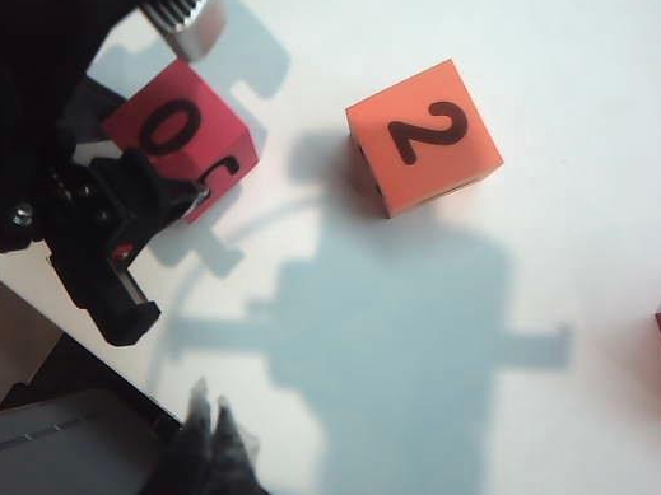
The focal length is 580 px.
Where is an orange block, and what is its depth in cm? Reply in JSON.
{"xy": [419, 132], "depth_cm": 25.2}
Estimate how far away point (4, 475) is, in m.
0.579
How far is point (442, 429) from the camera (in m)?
0.283
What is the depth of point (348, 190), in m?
0.306
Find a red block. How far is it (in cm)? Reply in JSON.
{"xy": [176, 120], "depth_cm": 27.2}
